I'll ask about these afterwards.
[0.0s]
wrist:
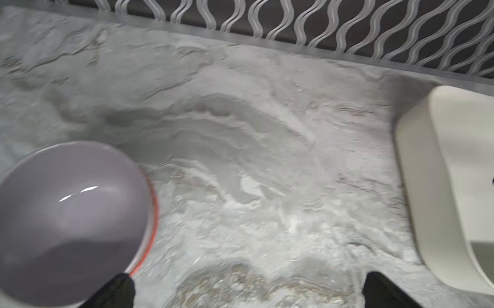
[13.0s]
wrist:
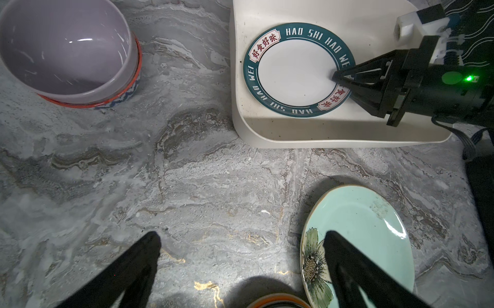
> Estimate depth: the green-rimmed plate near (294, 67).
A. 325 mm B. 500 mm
A. 325 mm
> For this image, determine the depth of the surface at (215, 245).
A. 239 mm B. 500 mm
A. 239 mm
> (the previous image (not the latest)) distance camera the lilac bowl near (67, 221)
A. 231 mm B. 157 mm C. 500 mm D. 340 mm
A. 231 mm
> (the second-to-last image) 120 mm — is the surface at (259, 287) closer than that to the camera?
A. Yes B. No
B. No
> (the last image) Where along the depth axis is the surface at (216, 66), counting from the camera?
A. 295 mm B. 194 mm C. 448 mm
A. 295 mm
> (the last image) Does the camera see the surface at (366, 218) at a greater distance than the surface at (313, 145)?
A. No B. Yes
B. Yes
